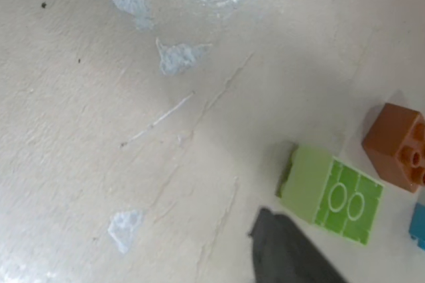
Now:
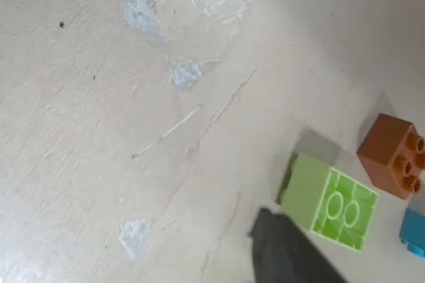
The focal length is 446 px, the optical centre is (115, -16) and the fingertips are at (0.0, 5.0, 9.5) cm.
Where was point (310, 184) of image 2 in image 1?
[312, 175]
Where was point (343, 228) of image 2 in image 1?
[347, 221]
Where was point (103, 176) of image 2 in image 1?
[90, 165]
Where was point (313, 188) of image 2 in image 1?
[314, 178]
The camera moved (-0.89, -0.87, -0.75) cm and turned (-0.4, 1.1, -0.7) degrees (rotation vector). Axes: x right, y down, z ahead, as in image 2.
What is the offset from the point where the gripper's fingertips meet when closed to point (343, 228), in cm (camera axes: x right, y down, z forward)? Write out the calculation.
Same point in image 1: (347, 221)
Lens distortion: small, but non-square pixels can throw off triangulation
Estimated depth ≈ 22.8 cm
Right of the camera ≈ 11.7 cm
Down from the camera ≈ 11.7 cm
From the fingertips = (right, down, depth) - fingertips = (11.7, 11.7, 22.8) - (0.0, 5.0, 9.5) = (11.7, 6.7, 13.3) cm
Between the fingers? no
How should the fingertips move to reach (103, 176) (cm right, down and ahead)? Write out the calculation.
Same point in image 1: (90, 165)
Lens distortion: small
With the camera's turn undone = (90, 165) rotated by (0.4, -1.1, 0.7) degrees = (79, 161)
Disparity in x = 79 - 103 = -24 px
Pixels from centre = 79 - 115 = -36 px
Depth = (focal length * move right - pixels from centre * move ahead) / disparity = (446 * (-0.89) - (-36) * (-0.75)) / (-24) = (-396.94 - 27) / (-24) = -423.94 / (-24) = 17.7 cm
Right of the camera ≈ -0.5 cm
Down from the camera ≈ 7.2 cm
From the fingertips = (right, down, depth) - fingertips = (-0.5, 7.2, 17.7) - (0.0, 5.0, 9.5) = (-0.5, 2.2, 8.2) cm
Between the fingers? no
